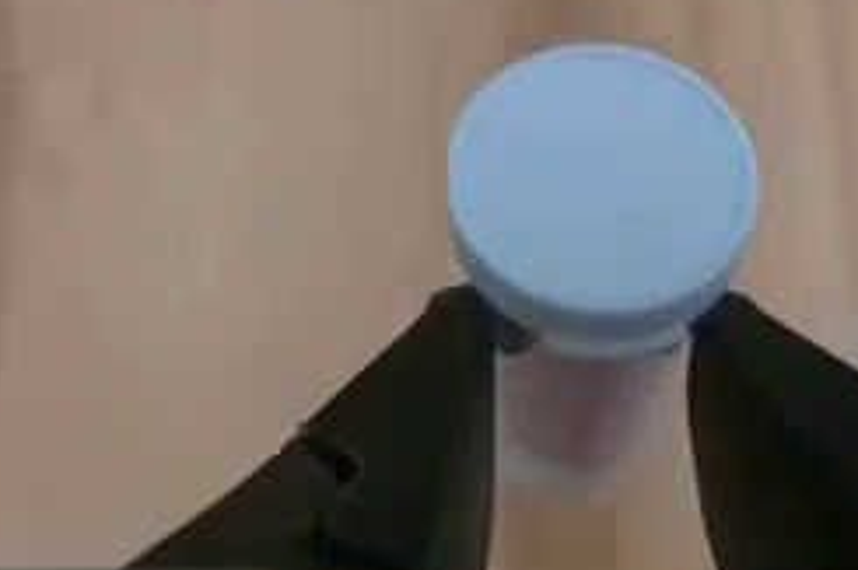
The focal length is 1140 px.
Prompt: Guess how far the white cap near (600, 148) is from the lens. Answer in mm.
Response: 93 millimeters

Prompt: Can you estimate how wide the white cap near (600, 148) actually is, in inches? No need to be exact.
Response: 1 inch

